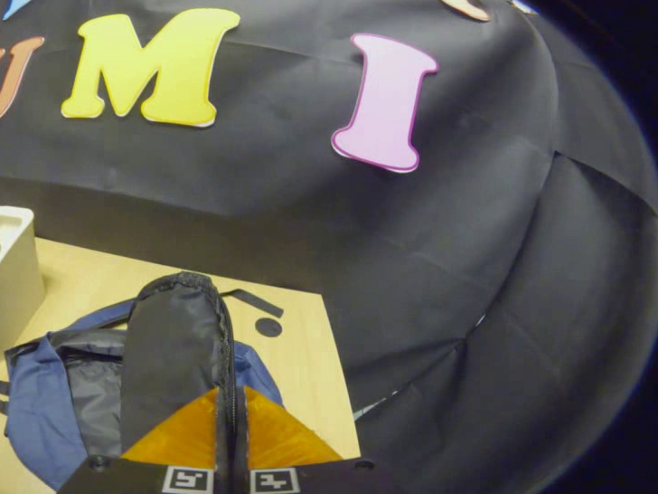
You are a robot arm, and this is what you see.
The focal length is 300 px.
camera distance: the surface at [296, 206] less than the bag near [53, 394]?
No

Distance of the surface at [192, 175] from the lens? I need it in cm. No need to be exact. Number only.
52

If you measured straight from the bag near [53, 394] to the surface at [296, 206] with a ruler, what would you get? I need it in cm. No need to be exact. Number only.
56

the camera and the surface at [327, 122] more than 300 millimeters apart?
Yes

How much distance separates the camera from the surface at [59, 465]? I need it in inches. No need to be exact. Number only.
5

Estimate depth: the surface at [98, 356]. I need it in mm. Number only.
312

